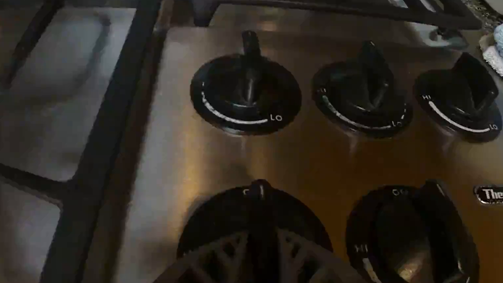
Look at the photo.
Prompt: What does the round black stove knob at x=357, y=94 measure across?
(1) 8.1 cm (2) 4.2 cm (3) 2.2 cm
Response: 2

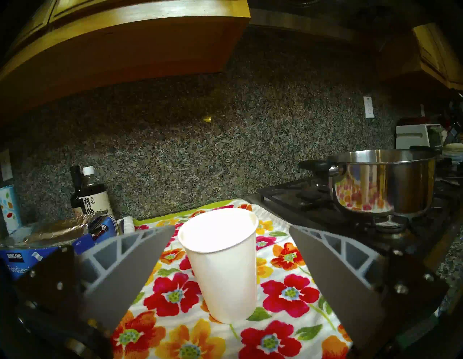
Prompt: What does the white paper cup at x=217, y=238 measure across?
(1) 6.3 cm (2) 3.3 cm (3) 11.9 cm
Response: 1

